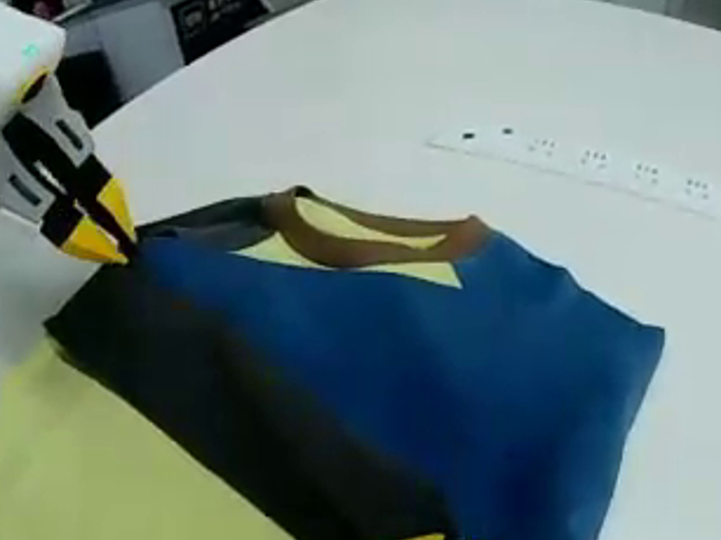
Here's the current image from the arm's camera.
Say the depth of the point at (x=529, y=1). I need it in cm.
71.9

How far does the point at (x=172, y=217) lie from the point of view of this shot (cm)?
34.5

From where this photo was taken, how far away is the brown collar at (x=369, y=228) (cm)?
31.0

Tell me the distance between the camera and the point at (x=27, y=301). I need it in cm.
33.4

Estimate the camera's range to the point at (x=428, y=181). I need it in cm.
34.7

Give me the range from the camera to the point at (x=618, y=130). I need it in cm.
37.6

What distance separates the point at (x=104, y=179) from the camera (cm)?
29.3

